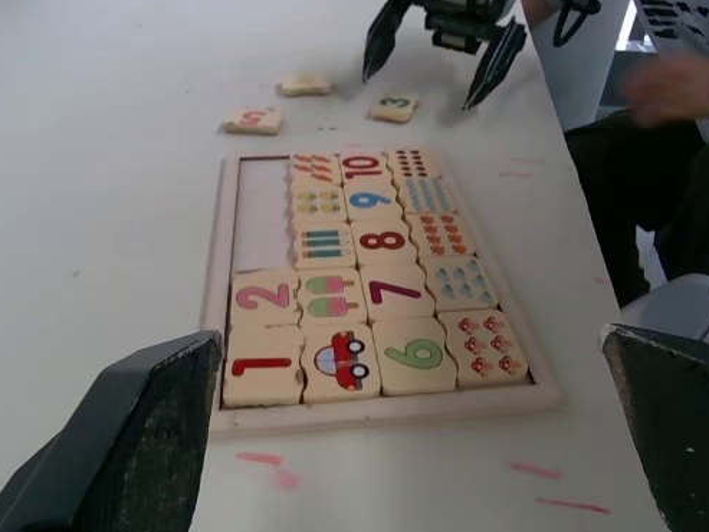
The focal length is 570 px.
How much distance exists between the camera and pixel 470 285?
9.69 inches

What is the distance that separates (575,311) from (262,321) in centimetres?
13.4

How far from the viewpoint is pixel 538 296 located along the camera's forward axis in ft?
0.820

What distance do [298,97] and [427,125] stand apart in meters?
0.100

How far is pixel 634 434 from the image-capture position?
0.299ft

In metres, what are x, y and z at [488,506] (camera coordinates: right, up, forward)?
(0.041, -0.074, 0.170)

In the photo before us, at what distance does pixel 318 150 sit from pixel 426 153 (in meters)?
0.066

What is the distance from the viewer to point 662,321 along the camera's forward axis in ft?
1.495

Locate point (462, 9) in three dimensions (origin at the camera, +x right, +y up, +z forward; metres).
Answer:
(0.077, 0.183, 0.409)

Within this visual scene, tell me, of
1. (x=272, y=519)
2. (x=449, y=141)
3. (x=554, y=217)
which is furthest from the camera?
(x=449, y=141)

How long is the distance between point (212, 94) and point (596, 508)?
14.25 inches

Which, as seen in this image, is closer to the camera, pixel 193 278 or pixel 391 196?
pixel 193 278

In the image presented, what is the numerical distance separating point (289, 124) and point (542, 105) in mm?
192

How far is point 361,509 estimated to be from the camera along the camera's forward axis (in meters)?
0.168

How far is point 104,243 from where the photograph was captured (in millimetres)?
270

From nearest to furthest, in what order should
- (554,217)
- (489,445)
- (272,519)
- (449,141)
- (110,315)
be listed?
(272,519)
(489,445)
(110,315)
(554,217)
(449,141)

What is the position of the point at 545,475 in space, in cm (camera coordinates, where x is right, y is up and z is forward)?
(6.2, -6.8, 17.9)

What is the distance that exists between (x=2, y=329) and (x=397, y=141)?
24.4 centimetres

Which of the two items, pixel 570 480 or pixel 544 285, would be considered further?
pixel 544 285

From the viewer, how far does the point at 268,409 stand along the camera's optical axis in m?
0.193

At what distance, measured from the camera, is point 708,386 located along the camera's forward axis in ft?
0.236

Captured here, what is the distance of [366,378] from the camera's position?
0.202 m

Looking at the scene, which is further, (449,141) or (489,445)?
(449,141)
